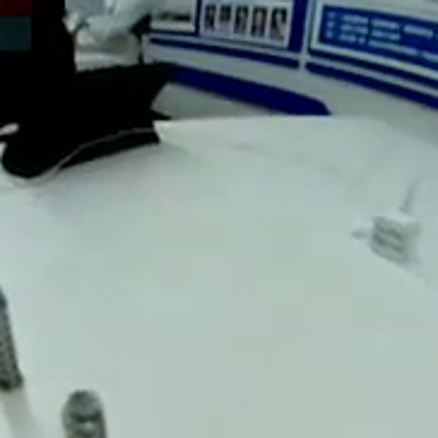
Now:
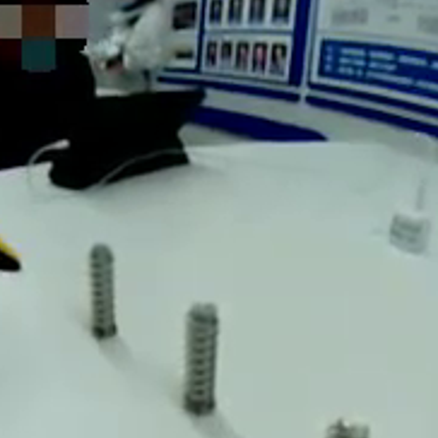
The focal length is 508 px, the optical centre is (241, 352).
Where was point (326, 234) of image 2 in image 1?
[296, 238]
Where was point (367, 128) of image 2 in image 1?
[367, 99]
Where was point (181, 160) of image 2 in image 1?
[150, 139]
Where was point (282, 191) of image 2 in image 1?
[256, 179]
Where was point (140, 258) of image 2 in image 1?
[80, 267]
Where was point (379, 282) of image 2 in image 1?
[349, 307]
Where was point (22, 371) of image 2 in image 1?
out of view
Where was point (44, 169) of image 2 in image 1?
out of view
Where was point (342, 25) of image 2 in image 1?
out of view
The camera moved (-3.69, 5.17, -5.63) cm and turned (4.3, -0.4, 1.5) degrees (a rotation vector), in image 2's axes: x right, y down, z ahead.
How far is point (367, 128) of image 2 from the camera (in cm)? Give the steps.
In image 1: (367, 99)
Lens distortion: too large to triangulate
Depth ~ 248.0 cm
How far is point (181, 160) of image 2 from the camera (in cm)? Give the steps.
In image 1: (150, 139)
Lens distortion: too large to triangulate
Depth ~ 73.4 cm
